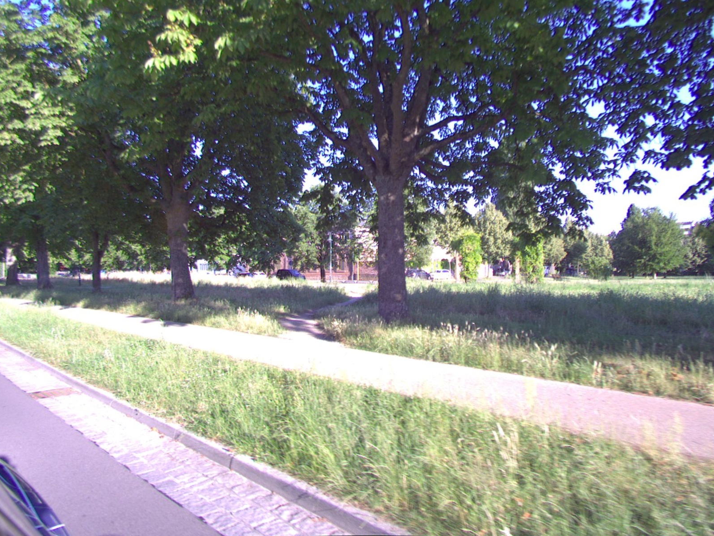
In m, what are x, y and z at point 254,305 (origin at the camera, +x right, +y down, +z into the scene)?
(-2.80, 0.99, 12.28)

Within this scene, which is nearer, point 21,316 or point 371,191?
point 21,316

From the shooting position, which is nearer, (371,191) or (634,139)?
(634,139)

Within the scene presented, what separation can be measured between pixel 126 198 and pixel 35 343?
1300cm

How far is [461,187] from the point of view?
1343cm

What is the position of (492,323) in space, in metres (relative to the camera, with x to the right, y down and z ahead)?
(2.40, 0.95, 7.82)

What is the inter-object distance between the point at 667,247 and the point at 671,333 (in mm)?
73662

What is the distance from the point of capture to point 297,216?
19.6 meters

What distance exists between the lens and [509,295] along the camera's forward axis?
12.9 metres

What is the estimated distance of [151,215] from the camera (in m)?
19.3

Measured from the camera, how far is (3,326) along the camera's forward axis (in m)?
10.3

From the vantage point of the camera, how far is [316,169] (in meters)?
13.3

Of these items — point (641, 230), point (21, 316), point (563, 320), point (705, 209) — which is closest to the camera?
point (563, 320)

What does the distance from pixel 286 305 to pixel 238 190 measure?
9.34m

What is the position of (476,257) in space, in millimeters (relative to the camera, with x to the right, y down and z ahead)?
(8376, -748, 30825)

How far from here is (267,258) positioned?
180 feet

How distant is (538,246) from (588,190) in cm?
2098

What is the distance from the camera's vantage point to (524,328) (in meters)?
7.06

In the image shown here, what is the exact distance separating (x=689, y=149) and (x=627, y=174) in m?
1.70

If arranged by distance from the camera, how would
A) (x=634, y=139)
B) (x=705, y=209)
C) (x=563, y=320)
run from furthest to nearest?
(x=705, y=209) → (x=634, y=139) → (x=563, y=320)

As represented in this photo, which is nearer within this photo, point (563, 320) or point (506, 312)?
point (563, 320)

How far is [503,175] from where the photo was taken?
536 inches

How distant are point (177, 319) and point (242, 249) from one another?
46052 mm
